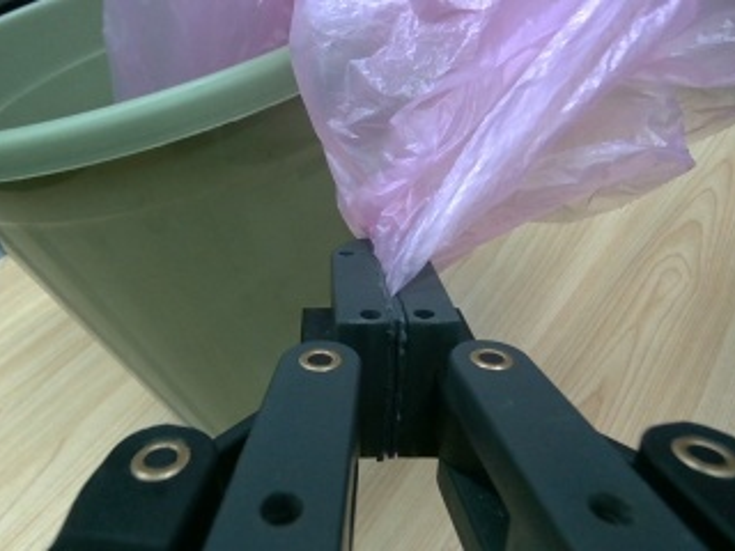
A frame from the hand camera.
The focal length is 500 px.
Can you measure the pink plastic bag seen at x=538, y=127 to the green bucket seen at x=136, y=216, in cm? roughly 10.4 cm
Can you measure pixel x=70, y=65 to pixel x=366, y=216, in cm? roughly 23.4 cm
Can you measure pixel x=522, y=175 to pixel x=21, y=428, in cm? roughly 33.3 cm
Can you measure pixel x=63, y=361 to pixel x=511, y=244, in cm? roughly 31.9 cm
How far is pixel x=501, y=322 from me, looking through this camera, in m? roughly 0.302 m
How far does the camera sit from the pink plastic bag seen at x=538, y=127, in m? roughly 0.100 m
